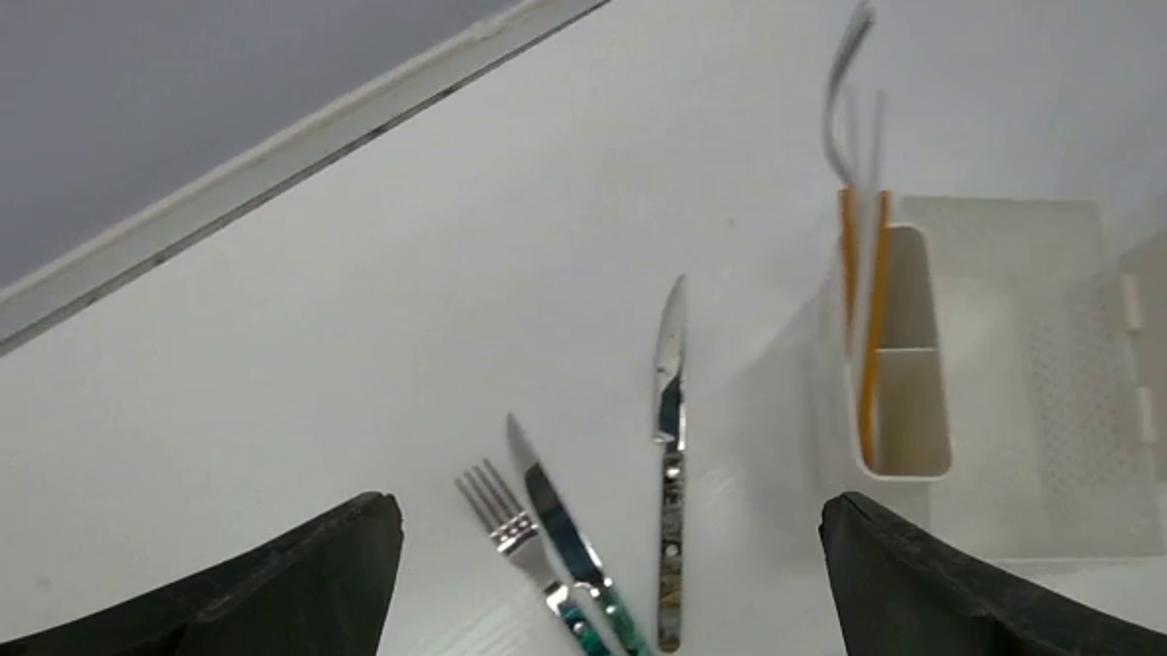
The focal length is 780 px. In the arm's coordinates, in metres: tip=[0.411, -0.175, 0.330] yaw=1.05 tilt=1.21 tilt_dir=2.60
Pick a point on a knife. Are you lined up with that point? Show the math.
Knife: pixel (583, 565)
Going straight down, the gripper lands at: (601, 613)
Offset right in the image ~ -0.010 m
Offset up in the image ~ 0.026 m
Image right, in the arm's axes = (cos(yaw), sin(yaw)) = (cos(1.05), sin(1.05)) = (0.498, 0.867)
Image up, in the arm's axes = (-sin(yaw), cos(yaw)) = (-0.867, 0.498)
Move = offset right * image right + offset up * image up = -0.010 * (0.498, 0.867) + 0.026 * (-0.867, 0.498) = (-0.028, 0.004) m
Target = tip + move = (0.411, -0.175) + (-0.028, 0.004) = (0.383, -0.171) m
Length of the move = sqrt((-0.028)**2 + 0.004**2) = 0.028 m
Lined up (within 0.02 m)? 0.028 >= 0.02, so no
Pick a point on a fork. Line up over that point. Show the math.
Fork: pixel (512, 532)
Going straight down, the gripper lands at: (601, 613)
Offset right in the image ~ -0.053 m
Offset up in the image ~ 0.046 m
Image right, in the arm's axes = (cos(yaw), sin(yaw)) = (cos(1.05), sin(1.05)) = (0.498, 0.867)
Image up, in the arm's axes = (-sin(yaw), cos(yaw)) = (-0.867, 0.498)
Move = offset right * image right + offset up * image up = -0.053 * (0.498, 0.867) + 0.046 * (-0.867, 0.498) = (-0.066, -0.023) m
Target = tip + move = (0.411, -0.175) + (-0.066, -0.023) = (0.345, -0.198) m
Length of the move = sqrt((-0.066)**2 + (-0.023)**2) = 0.070 m
Lined up before moving (within 0.02 m)? 0.070 >= 0.02, so no
